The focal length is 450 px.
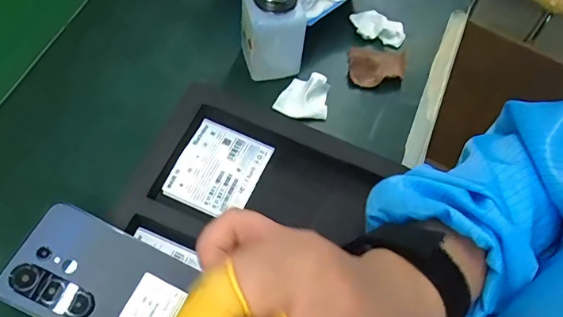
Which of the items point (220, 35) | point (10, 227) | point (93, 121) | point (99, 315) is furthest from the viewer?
point (220, 35)

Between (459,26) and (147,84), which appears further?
(459,26)

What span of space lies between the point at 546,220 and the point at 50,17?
628 millimetres

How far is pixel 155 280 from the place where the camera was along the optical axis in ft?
1.101

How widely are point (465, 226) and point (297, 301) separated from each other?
115 millimetres

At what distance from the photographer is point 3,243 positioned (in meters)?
0.371

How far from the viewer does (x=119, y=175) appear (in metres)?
0.393

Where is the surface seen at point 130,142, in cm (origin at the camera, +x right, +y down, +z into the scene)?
(-13.6, -1.4, 41.2)

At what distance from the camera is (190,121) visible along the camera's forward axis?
0.414 m

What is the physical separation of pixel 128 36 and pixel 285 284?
0.405 m

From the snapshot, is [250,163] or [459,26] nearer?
[250,163]

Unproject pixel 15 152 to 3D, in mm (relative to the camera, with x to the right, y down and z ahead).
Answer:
(-237, -5, 412)

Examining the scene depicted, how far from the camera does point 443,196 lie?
0.253 m

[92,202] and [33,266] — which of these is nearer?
[33,266]

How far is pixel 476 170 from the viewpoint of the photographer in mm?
274

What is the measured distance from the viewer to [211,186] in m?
0.395

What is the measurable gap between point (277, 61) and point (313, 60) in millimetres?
45

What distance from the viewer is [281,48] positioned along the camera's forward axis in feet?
1.424

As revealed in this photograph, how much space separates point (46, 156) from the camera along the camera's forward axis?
16.22 inches

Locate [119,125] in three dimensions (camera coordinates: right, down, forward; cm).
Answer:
(-14.9, -3.0, 42.3)

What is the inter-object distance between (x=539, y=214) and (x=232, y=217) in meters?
0.185

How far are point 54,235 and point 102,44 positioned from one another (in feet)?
0.779

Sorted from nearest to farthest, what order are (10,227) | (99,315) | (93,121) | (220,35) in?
1. (99,315)
2. (10,227)
3. (93,121)
4. (220,35)
